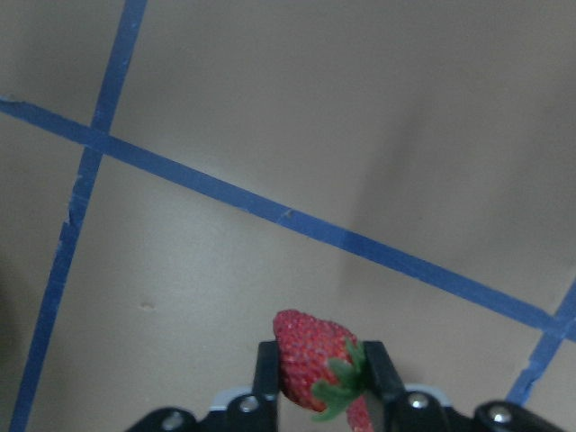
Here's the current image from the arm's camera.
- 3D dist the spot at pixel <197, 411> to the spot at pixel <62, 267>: 4.1 in.
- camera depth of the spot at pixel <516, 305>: 7.7 in.
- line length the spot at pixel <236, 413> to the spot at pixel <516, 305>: 5.9 in.
